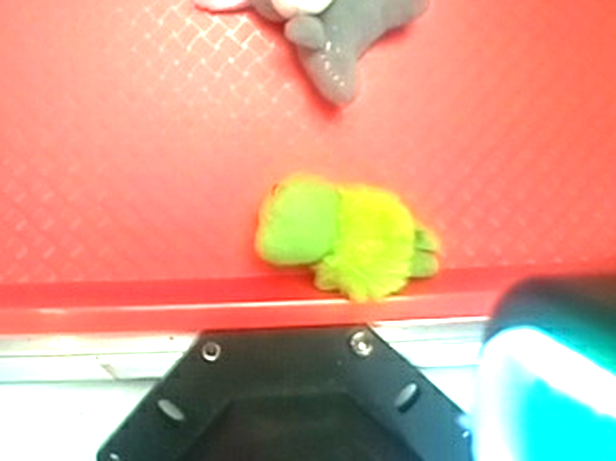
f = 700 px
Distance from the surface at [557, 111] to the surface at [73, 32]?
21.3 cm

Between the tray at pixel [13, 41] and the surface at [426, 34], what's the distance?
17.9 cm

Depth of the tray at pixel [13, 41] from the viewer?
28.0 cm

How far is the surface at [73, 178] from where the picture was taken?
28.6 cm

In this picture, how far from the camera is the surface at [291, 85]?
29.5 cm

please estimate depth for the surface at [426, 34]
30.2 cm

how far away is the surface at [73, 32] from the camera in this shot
28.3 cm

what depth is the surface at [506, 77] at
30.7 cm

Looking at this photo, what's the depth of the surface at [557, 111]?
31.1 cm

